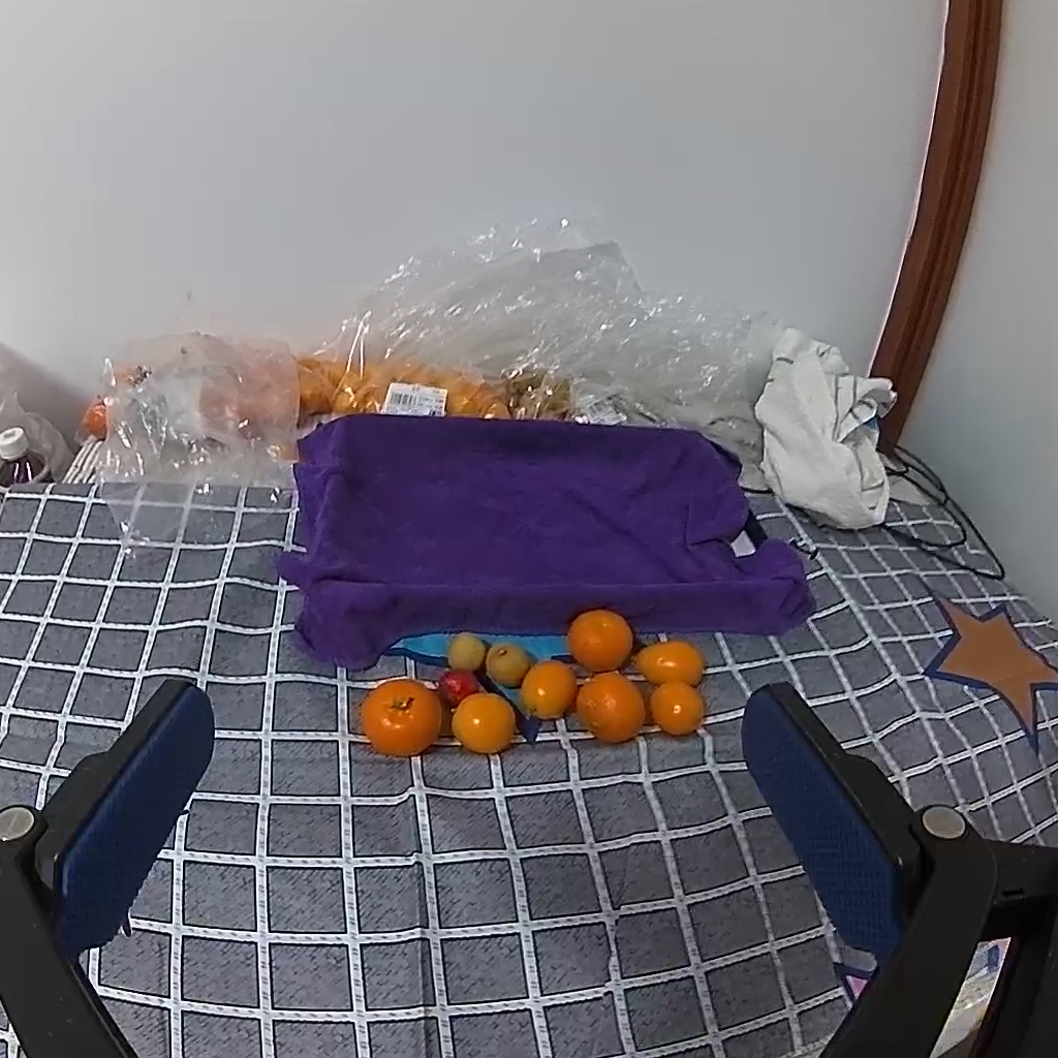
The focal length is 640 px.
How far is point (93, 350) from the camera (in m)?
0.60
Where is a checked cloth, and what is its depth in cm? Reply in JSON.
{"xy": [449, 884], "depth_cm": 26.3}
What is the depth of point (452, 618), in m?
0.39
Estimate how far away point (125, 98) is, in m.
0.46
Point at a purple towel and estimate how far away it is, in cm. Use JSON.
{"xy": [532, 512], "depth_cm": 50.0}
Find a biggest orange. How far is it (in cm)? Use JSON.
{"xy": [400, 716], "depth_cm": 31.1}
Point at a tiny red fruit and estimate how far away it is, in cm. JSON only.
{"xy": [457, 685], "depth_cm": 34.7}
